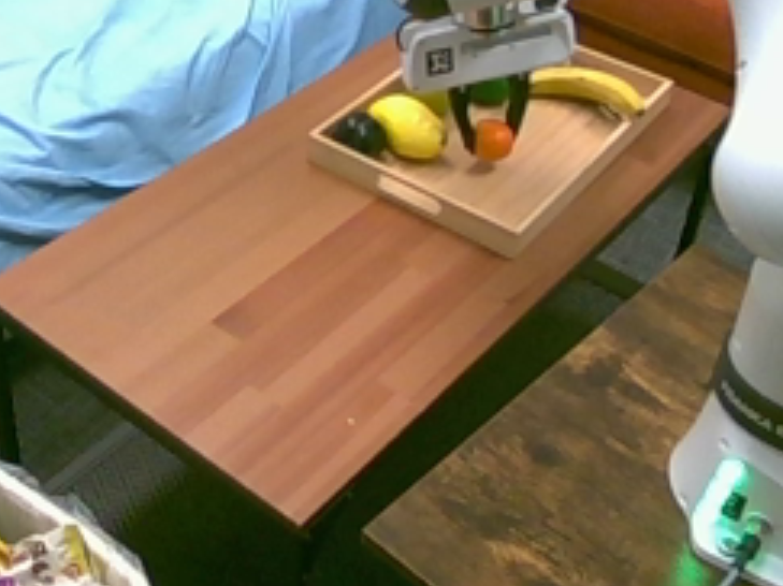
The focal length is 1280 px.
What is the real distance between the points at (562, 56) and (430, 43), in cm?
16.2
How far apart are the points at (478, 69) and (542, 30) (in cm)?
8.4
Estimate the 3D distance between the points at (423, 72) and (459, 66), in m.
0.04
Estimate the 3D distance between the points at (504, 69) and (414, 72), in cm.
10.7
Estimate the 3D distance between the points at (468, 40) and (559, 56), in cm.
11.2
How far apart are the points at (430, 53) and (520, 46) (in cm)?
10.6
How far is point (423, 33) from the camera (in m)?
1.42
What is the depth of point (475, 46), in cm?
143.6
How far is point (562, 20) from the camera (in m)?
1.43
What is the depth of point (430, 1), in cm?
126.2
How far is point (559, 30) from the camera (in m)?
1.44
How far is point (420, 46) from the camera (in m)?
1.42
